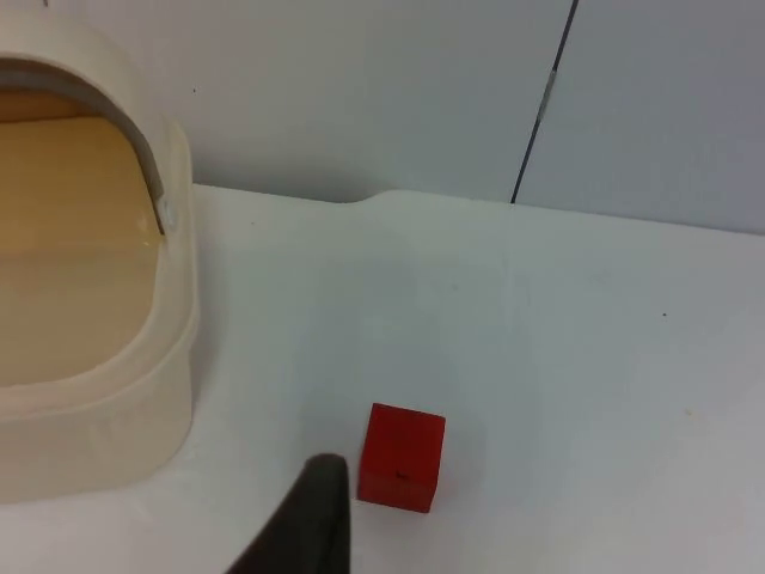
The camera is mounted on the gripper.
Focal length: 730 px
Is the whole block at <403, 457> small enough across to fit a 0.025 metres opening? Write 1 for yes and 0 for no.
0
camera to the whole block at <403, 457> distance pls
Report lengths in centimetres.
46.4 centimetres.
